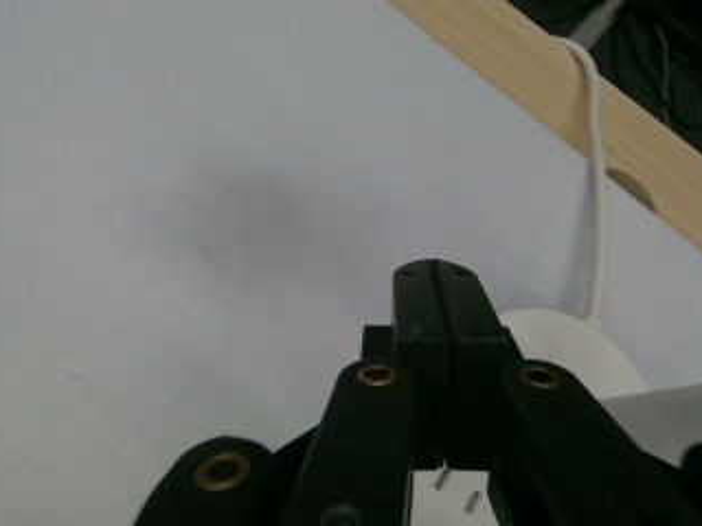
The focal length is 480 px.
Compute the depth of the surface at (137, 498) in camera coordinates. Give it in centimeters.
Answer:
The depth is 17.4 cm.
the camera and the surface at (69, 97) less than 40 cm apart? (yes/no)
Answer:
Yes.
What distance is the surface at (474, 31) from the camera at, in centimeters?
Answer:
Estimated at 29.1 cm.
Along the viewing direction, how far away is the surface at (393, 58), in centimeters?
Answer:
Somewhere near 27.0 cm.
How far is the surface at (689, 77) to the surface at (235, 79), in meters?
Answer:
It's about 1.146 m.
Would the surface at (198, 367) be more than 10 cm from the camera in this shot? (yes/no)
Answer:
Yes.
